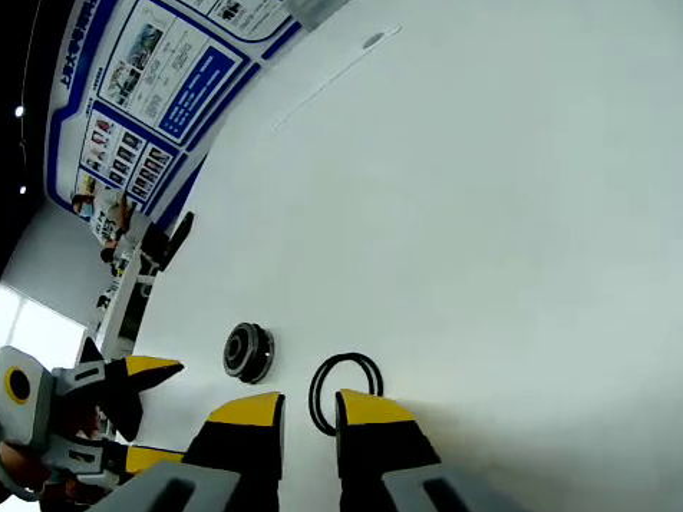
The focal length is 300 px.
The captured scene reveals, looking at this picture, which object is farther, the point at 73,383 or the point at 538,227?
the point at 73,383

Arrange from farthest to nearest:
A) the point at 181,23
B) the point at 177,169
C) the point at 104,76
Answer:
the point at 177,169 > the point at 104,76 > the point at 181,23

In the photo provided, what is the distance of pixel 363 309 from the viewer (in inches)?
6.54

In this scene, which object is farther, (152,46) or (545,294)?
(152,46)

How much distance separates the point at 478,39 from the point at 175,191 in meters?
3.353

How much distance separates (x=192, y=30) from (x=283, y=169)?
211.1 cm

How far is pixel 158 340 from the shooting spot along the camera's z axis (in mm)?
432

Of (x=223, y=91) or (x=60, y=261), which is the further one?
(x=60, y=261)

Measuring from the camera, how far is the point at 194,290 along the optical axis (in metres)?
0.392

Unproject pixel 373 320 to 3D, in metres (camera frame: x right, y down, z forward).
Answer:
(0.017, 0.034, 0.158)

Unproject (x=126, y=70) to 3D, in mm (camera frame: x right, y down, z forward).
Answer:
(-1690, -1516, 1665)

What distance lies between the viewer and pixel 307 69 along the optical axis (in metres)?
0.523

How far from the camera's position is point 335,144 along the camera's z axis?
0.282 metres

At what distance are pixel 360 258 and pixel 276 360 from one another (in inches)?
3.58

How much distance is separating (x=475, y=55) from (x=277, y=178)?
0.254 m

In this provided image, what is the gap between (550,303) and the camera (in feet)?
0.320

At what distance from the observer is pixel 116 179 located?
2.672m

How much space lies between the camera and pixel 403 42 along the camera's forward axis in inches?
11.29

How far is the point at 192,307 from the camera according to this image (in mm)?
366

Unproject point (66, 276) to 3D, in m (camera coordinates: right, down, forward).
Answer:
(-3.713, 0.297, 2.893)

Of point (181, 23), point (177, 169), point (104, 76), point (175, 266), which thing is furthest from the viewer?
point (177, 169)

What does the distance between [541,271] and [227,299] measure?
28.0 cm

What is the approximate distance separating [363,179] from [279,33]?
2.076 m
